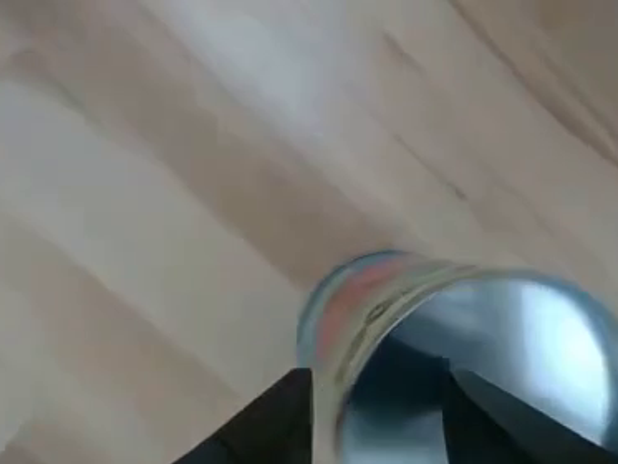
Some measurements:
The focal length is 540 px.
You're trying to reach the can @ (539, 357). Move left or right? Pretty sure it's right.
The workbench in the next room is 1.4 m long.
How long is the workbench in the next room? The workbench in the next room is 1.4 m long.
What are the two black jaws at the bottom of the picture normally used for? Gripping and picking things up.
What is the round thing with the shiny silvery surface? It looks like a metal can with a coloured label around its side.
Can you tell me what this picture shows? A blurry close-up shows a shiny, round-ended container with a colourful side between dark gripper fingers, over a pale wood-grain surface.
